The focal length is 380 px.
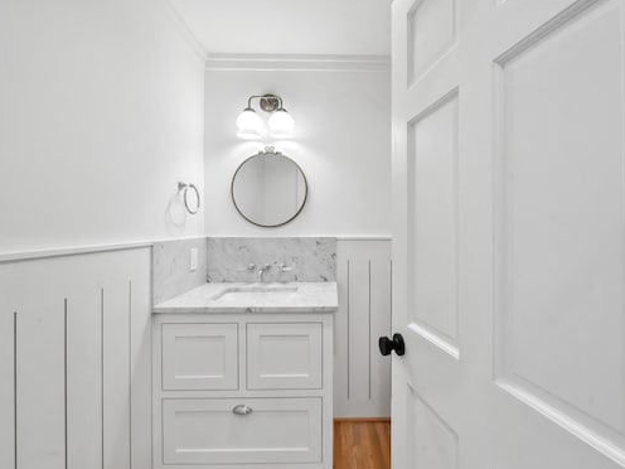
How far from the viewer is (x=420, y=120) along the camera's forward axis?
35.6 inches

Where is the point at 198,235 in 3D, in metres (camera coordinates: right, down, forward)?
(-0.71, 0.00, 2.42)

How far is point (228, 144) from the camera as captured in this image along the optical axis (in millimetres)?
2539

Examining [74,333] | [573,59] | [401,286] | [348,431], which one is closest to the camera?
[573,59]

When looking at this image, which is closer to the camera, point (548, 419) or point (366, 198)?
point (548, 419)

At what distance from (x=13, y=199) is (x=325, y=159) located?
5.81 feet

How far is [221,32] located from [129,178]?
1136 mm

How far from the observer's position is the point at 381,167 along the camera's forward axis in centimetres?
250

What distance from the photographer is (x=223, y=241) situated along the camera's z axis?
8.28 feet

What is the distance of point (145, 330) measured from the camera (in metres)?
1.75

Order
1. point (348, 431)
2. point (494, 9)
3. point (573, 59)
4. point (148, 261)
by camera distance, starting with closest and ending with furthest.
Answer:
point (573, 59), point (494, 9), point (148, 261), point (348, 431)

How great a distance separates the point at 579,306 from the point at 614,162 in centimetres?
18

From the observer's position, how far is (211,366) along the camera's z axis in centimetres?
181

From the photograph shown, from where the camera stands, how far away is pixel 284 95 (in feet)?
8.24

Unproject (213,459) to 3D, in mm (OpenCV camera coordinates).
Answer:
(-458, 1054, 1806)

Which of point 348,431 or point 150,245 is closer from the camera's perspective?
point 150,245

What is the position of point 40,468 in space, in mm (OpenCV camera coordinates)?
(-765, 662, 1124)

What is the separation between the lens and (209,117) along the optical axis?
2527mm

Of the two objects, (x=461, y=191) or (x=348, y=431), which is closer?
(x=461, y=191)

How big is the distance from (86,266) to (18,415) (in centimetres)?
45

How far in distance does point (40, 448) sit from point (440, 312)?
118cm

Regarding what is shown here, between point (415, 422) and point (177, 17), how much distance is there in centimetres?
217

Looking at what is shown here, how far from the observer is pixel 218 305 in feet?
5.92
